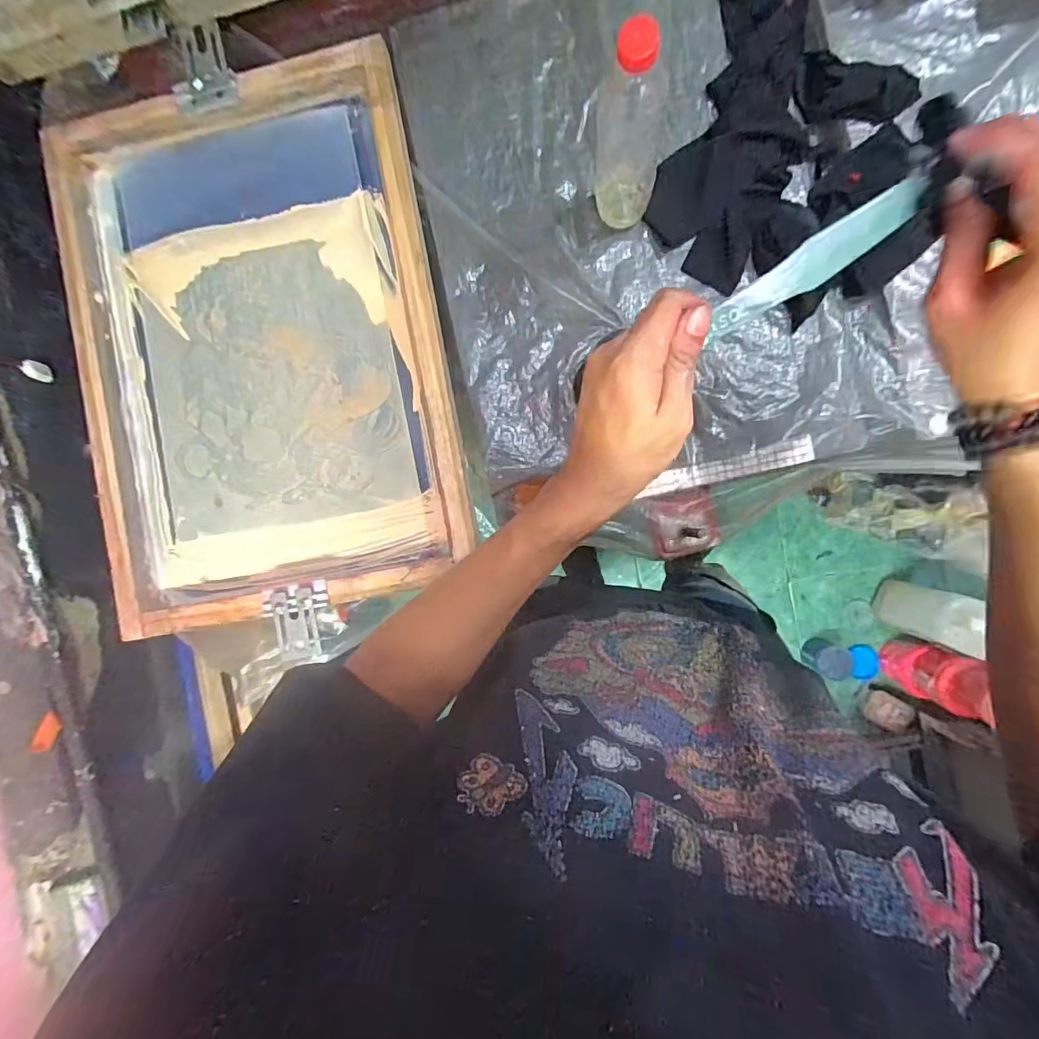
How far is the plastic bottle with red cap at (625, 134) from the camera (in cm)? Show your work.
Endpoints: (635, 14), (622, 230)
Physical span ≈ 21.5 cm
Apparent span = sqrt((635 - 622)^2 + (230 - 14)^2) = 216 px
Focal length ≈ 510 px
Depth = focal length * physical span / apparent span = 510 * 21.5 / 216 = 50.8 cm
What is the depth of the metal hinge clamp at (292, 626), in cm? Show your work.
Endpoints: (291, 585), (291, 661)
Physical span ≈ 9.2 cm
Apparent span = 661 - 585 = 76 px
Depth = focal length * physical span / apparent span = 510 * 9.2 / 76 = 61.7 cm
